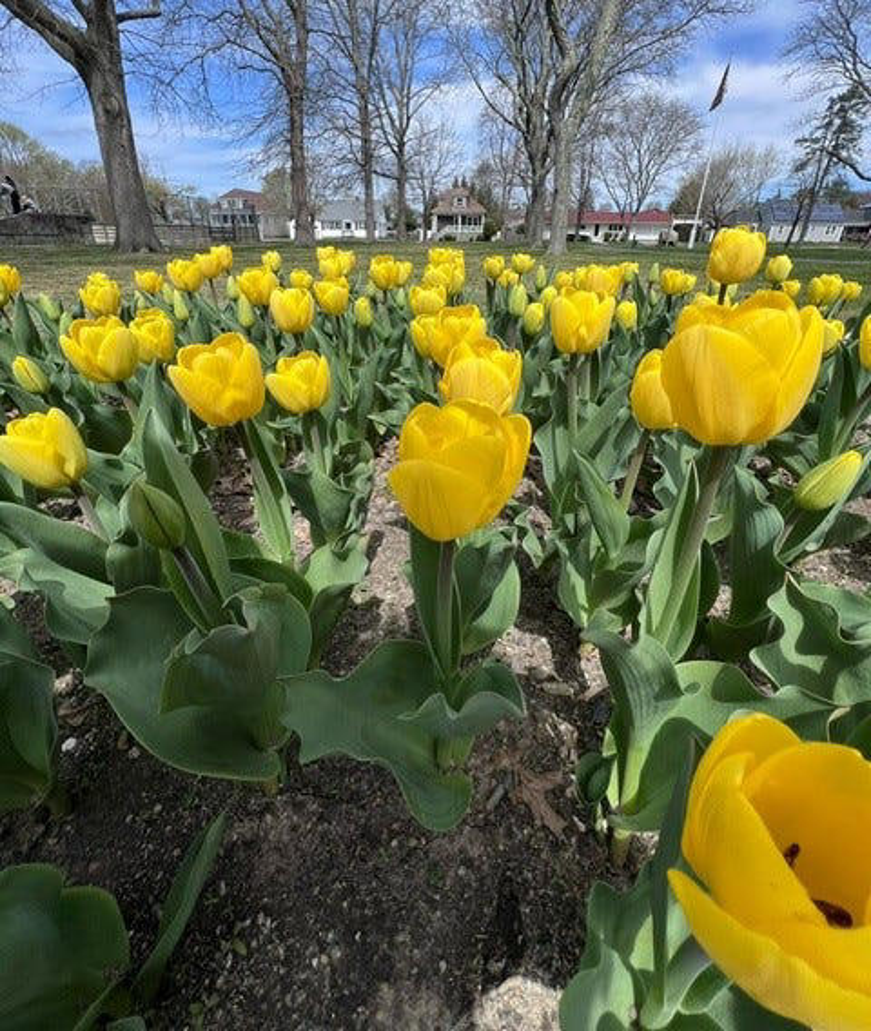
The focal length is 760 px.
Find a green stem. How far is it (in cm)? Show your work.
Location: (694, 536)
Opposite edges: (661, 639), (723, 447)
Span in pixels = √((723 − 661)² + (639 − 447)²) = 202 px
Real span ≈ 10.4 cm
Distance = focal length × real span / span in pixels = 760 × 10.4 / 202 = 39.1 cm
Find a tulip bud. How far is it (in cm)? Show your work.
Location: (155, 516)
Opposite edges: (133, 483), (178, 547)
Span in pixels = √((178 − 133)² + (547 − 483)²) = 78 px
Real span ≈ 3.6 cm
Distance = focal length × real span / span in pixels = 760 × 3.6 / 78 = 35.1 cm
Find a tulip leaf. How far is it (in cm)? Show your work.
Location: (380, 726)
Opposite edges: (311, 672), (467, 806)
Span in pixels = √((467 − 311)² + (806 − 672)²) = 206 px
Real span ≈ 10.7 cm
Distance = focal length × real span / span in pixels = 760 × 10.7 / 206 = 39.5 cm
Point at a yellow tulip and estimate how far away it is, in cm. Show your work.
Location: (743, 367)
Opposite edges: (674, 414), (819, 314)
Span in pixels = √((819 − 674)² + (414 − 314)²) = 176 px
Real span ≈ 7.4 cm
Distance = focal length × real span / span in pixels = 760 × 7.4 / 176 = 32.0 cm
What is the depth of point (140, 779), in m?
0.500
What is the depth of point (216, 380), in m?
0.464
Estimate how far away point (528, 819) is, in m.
0.478
